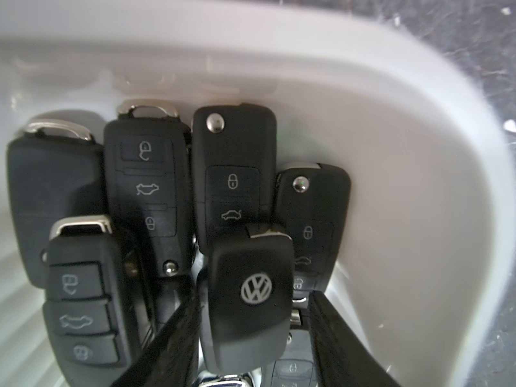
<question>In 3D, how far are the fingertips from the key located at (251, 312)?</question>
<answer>1.7 cm.</answer>
